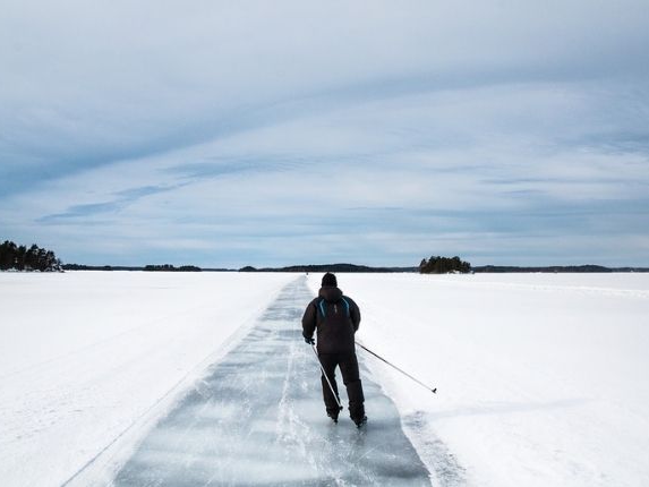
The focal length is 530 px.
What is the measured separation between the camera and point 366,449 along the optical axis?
5.75m

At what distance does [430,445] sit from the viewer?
592 cm

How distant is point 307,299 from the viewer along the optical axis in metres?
31.3

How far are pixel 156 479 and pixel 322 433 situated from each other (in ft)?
7.04

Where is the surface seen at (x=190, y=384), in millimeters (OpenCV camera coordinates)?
(-2245, 2380, 8781)

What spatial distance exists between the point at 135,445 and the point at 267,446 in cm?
144

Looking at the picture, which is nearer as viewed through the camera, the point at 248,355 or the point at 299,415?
the point at 299,415

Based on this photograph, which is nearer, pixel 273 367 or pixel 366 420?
pixel 366 420

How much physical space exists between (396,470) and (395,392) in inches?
136

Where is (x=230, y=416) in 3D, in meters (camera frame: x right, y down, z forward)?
(-1.24, 2.28, 6.89)

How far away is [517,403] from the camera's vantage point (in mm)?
7834

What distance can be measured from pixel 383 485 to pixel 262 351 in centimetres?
774

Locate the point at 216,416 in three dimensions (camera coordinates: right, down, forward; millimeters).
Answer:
(-1413, 2276, 6876)

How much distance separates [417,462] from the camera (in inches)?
211

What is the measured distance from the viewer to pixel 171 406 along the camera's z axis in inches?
290

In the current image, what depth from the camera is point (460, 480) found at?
16.2 feet

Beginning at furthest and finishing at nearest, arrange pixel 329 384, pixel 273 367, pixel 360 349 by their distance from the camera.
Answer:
pixel 360 349 → pixel 273 367 → pixel 329 384

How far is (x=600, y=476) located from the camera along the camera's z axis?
16.8 ft

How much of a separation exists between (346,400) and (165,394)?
109 inches

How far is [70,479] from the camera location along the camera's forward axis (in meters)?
4.74

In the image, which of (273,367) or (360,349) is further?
(360,349)

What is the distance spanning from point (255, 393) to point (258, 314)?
14250 millimetres

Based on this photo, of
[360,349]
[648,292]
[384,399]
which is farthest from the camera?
[648,292]
